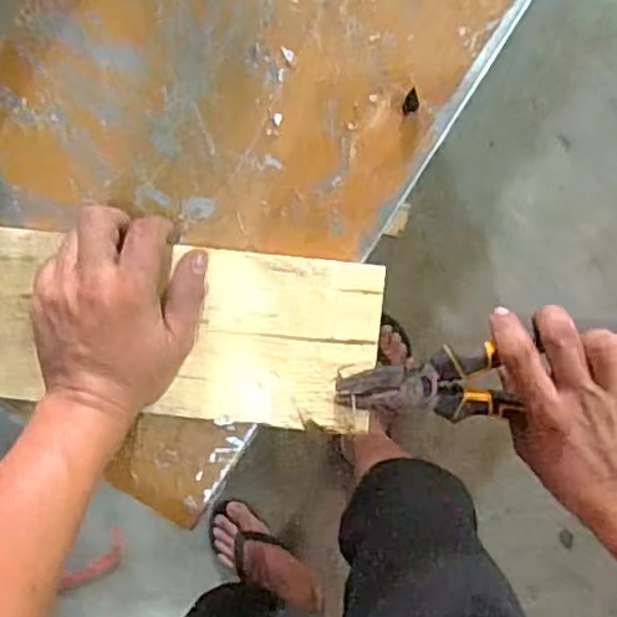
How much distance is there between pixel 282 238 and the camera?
19.97 inches

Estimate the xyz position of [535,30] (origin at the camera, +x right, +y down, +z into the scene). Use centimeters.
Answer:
(39.2, -47.8, 125.7)

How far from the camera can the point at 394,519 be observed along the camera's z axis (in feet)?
2.426

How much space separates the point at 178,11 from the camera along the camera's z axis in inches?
19.72

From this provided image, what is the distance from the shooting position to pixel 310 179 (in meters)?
0.506

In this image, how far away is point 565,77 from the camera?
1270 millimetres

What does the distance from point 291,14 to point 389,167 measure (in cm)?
12.2

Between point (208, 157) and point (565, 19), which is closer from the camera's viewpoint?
point (208, 157)

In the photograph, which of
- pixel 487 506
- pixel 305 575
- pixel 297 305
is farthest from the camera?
pixel 487 506

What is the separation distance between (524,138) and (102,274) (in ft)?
3.284

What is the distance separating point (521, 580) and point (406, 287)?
0.650m

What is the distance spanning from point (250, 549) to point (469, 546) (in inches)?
25.64

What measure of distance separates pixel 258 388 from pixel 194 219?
126 mm

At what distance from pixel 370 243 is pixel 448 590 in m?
0.373

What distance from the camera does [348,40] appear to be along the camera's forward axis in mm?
498

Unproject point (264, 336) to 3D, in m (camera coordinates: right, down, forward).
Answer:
(-0.030, 0.020, 0.498)

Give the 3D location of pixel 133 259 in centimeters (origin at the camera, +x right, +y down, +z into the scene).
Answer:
(-10.8, -3.0, 45.2)

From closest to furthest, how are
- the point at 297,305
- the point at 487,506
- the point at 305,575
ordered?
the point at 297,305 < the point at 305,575 < the point at 487,506

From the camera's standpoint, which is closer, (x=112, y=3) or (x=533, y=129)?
(x=112, y=3)

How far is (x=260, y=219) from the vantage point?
50.8 centimetres

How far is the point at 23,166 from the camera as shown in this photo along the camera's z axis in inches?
20.32

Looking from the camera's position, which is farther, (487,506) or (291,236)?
(487,506)

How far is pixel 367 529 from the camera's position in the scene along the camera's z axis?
0.745 metres
